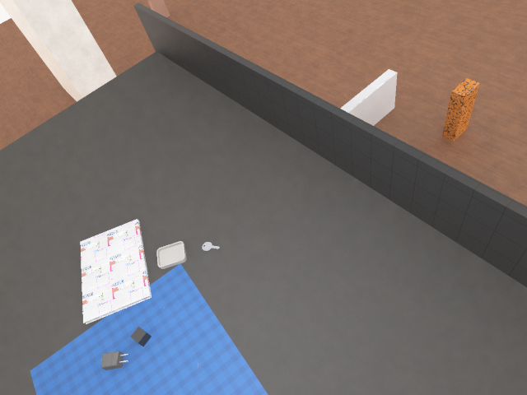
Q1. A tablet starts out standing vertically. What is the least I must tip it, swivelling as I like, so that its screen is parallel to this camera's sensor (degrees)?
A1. 51

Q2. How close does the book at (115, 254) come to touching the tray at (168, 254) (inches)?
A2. 1.2

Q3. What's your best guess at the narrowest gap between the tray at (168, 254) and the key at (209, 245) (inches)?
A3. 1.6

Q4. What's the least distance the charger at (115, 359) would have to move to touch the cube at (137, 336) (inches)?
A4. 1.1

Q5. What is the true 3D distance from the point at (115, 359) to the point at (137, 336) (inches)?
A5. 2.2

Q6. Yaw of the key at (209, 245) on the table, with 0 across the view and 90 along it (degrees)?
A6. 6

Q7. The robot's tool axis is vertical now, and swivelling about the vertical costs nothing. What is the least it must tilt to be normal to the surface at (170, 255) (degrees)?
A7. 0

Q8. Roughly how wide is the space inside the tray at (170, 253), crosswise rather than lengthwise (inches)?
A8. 1.9

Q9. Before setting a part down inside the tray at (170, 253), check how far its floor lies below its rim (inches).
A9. 0.3

